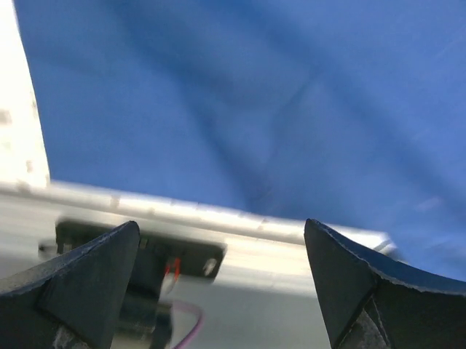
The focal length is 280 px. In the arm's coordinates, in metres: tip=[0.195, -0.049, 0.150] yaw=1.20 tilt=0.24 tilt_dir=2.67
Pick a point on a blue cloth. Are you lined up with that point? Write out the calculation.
Blue cloth: pixel (300, 109)
Going straight down, the gripper lands at: (223, 115)
Error right in the image ≈ 0.072 m
Error up in the image ≈ 0.004 m
Image right, in the arm's axes = (cos(yaw), sin(yaw)) = (cos(1.20), sin(1.20)) = (0.362, 0.932)
Image up, in the arm's axes = (-sin(yaw), cos(yaw)) = (-0.932, 0.362)
Move = error right × image right + error up × image up = 0.072 × (0.362, 0.932) + 0.004 × (-0.932, 0.362) = (0.022, 0.069) m
Goal = tip + move = (0.195, -0.049) + (0.022, 0.069) = (0.217, 0.020) m
Distance to move = √(0.022² + 0.069²) = 0.072 m
Lined up (within 0.02 m)? 0.072 ≥ 0.02, so no
